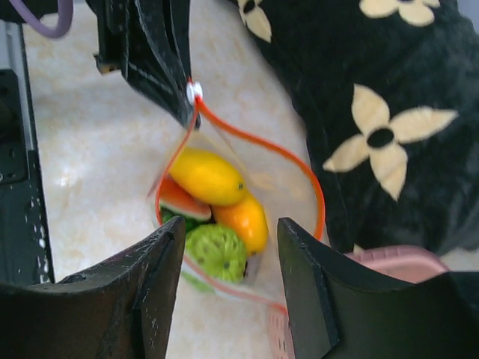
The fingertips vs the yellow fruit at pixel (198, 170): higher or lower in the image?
lower
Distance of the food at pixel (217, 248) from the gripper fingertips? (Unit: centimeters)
19.0cm
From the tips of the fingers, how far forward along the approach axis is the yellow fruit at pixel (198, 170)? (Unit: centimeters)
14.5cm
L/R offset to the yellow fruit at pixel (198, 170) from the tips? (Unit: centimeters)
left by 4.2cm
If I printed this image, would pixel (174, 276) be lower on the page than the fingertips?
yes
